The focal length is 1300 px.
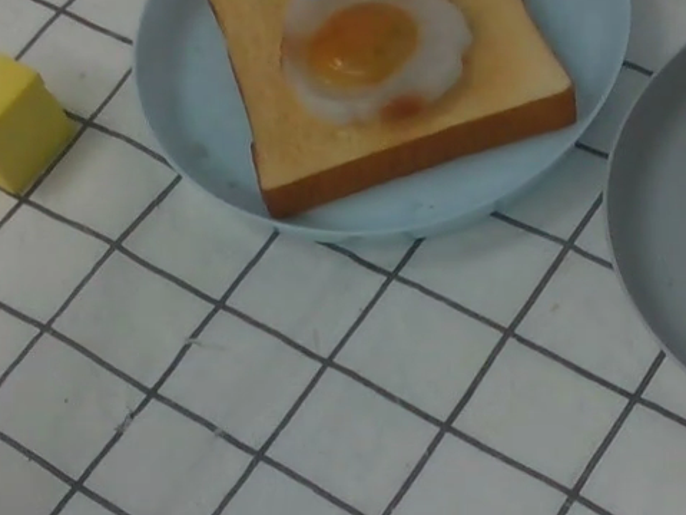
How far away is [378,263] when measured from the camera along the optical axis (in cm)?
46.3

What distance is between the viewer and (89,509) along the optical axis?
43.3cm

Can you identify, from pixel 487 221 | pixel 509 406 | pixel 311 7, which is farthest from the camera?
pixel 311 7

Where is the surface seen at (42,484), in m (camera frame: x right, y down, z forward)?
(-0.101, 0.077, 0.441)

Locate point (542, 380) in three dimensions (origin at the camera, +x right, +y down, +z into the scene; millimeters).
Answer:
(66, 41, 426)

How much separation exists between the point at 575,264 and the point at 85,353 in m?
0.18

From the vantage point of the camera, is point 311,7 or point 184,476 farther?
point 311,7

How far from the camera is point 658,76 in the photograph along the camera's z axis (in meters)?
0.46

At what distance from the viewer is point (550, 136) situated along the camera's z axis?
1.551 ft

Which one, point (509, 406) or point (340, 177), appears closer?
point (509, 406)

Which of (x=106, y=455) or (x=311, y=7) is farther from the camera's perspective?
(x=311, y=7)

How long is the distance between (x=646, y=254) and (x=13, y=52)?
10.83 inches

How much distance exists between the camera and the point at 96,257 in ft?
1.60

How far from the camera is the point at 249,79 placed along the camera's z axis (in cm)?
49.5

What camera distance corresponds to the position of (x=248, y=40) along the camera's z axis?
1.656ft

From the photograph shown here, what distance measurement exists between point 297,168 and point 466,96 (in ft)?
0.21

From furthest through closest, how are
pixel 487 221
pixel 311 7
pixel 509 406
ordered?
pixel 311 7
pixel 487 221
pixel 509 406

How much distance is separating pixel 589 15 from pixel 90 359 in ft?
0.74

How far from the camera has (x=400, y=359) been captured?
17.35 inches

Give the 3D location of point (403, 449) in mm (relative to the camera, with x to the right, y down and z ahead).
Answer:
(20, 63, 423)

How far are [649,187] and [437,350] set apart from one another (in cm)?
9.4

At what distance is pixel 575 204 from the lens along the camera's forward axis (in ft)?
1.51

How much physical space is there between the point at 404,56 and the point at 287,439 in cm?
14.6
